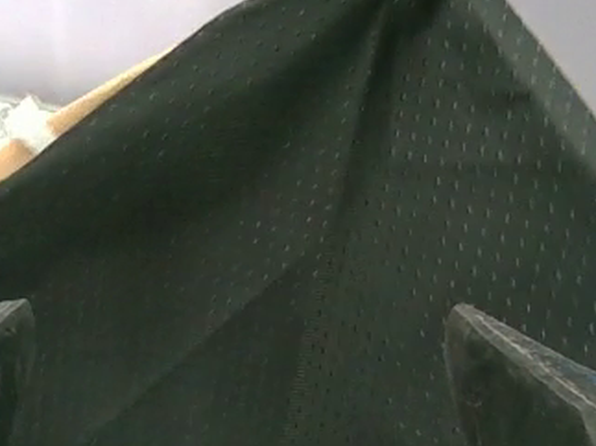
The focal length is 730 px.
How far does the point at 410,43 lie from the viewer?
27.5 centimetres

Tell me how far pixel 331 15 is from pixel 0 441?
186mm

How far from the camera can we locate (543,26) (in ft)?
2.489

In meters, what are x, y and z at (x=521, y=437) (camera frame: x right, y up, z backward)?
(0.034, -0.033, -0.113)

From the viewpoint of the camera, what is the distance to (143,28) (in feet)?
2.651

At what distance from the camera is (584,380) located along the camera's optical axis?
10.4cm

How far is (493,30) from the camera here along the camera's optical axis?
0.259 meters

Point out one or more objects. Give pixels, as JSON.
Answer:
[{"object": "black mesh", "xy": [279, 247]}]

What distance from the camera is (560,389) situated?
3.95 inches

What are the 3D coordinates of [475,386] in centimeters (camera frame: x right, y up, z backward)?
(3.2, -3.0, -13.4)

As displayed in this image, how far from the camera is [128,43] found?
824 mm

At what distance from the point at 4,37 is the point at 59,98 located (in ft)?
0.321

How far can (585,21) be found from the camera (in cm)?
75.2

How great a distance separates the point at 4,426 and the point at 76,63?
786mm
